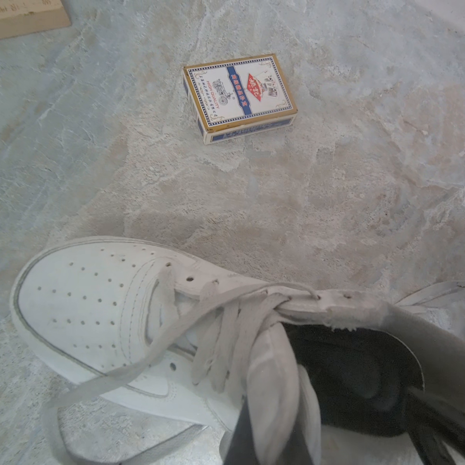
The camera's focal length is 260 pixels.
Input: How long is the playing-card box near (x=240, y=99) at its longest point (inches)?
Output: 3.4 inches
